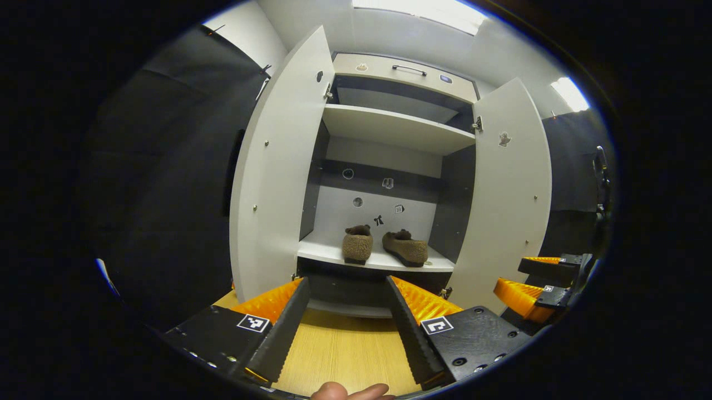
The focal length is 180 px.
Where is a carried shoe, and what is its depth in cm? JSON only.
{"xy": [357, 245], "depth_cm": 41.5}
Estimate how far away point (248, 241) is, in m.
0.204
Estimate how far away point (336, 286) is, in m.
0.662
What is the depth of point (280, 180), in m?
0.281
